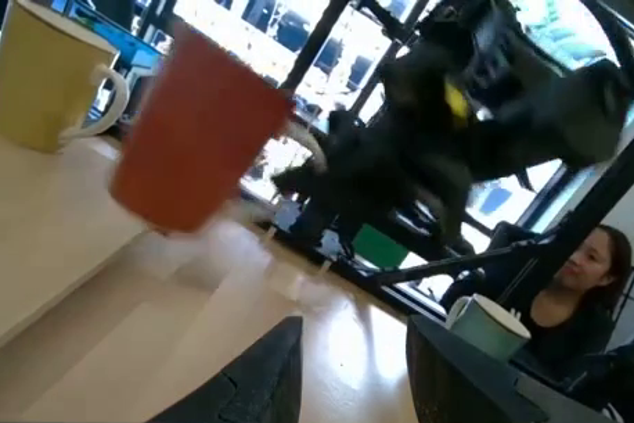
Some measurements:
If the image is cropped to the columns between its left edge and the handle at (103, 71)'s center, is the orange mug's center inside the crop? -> No
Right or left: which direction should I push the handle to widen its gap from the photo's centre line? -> Left
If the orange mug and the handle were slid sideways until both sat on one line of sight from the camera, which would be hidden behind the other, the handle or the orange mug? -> The handle
